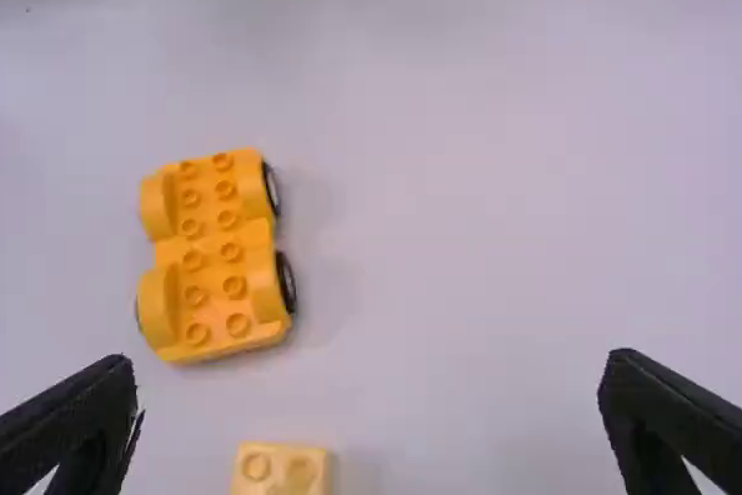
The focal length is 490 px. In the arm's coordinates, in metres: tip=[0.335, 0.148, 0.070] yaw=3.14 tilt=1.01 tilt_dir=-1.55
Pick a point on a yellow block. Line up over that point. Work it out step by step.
Yellow block: at (280, 469)
Spot straight below the gripper: (382, 443)
Offset right in the picture ≈ -0.035 m
Offset up in the picture ≈ -0.010 m
Picture right, in the arm's axes = (cos(yaw), sin(yaw)) = (cos(3.14), sin(3.14)) = (-1.000, 0.002)
Picture up, in the arm's axes = (-sin(yaw), cos(yaw)) = (-0.002, -1.000)
Move = offset right × picture right + offset up × picture up = -0.035 × (-1.000, 0.002) + (-0.010) × (-0.002, -1.000) = (0.035, 0.010) m
New position = tip + move = (0.335, 0.148) + (0.035, 0.010) = (0.370, 0.158) m
Length of the move = √(0.035² + 0.010²) = 0.036 m
Lined up already (within 0.02 m)? 0.036 ≥ 0.02, so no
